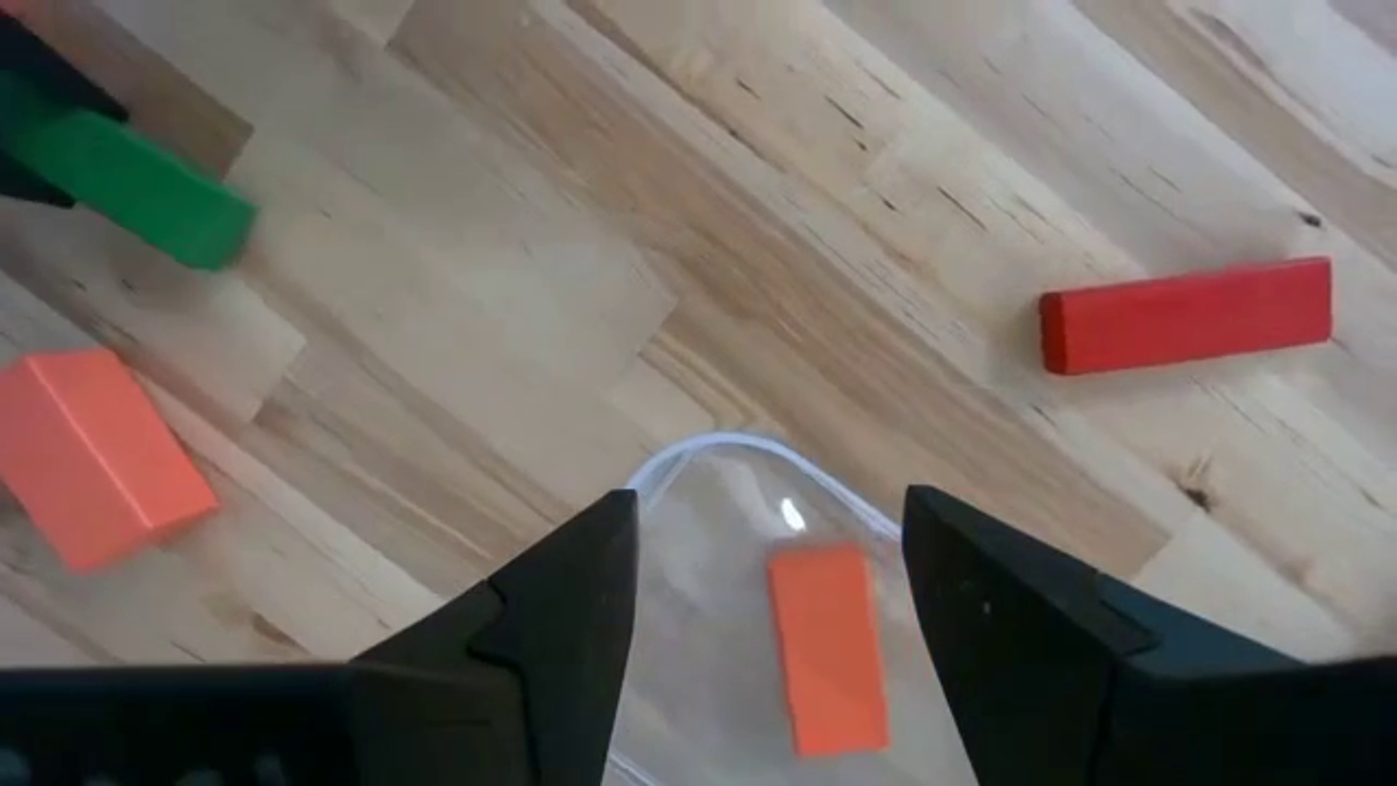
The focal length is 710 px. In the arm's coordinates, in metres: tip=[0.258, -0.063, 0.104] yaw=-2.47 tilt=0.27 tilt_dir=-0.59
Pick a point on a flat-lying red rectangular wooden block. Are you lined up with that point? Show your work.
Flat-lying red rectangular wooden block: at (1238, 308)
Spot straight below the gripper: (778, 416)
Gap right in the picture ~ 0.133 m
Gap up in the picture ~ 0.035 m
Picture right, in the arm's axes = (cos(yaw), sin(yaw)) = (cos(-2.47), sin(-2.47)) = (-0.783, -0.622)
Picture up, in the arm's axes = (-sin(yaw), cos(yaw)) = (0.622, -0.783)
Move = gap right * picture right + gap up * picture up = 0.133 * (-0.783, -0.622) + 0.035 * (0.622, -0.783) = (-0.082, -0.110) m
Target = tip + move = (0.258, -0.063) + (-0.082, -0.110) = (0.176, -0.173) m
Length of the move = sqrt((-0.082)**2 + (-0.110)**2) = 0.137 m
Lined up (within 0.02 m)? 0.137 >= 0.02, so no
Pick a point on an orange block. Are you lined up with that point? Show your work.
Orange block: at (821, 592)
Spot straight below the gripper: (778, 416)
Gap right in the picture ~ 0.014 m
Gap up in the picture ~ -0.052 m
Picture right, in the arm's axes = (cos(yaw), sin(yaw)) = (cos(-2.47), sin(-2.47)) = (-0.783, -0.622)
Picture up, in the arm's axes = (-sin(yaw), cos(yaw)) = (0.622, -0.783)
Move = gap right * picture right + gap up * picture up = 0.014 * (-0.783, -0.622) + (-0.052) * (0.622, -0.783) = (-0.043, 0.032) m
Target = tip + move = (0.258, -0.063) + (-0.043, 0.032) = (0.215, -0.031) m
Length of the move = sqrt((-0.043)**2 + 0.032**2) = 0.054 m
Lined up (within 0.02 m)? 0.054 >= 0.02, so no
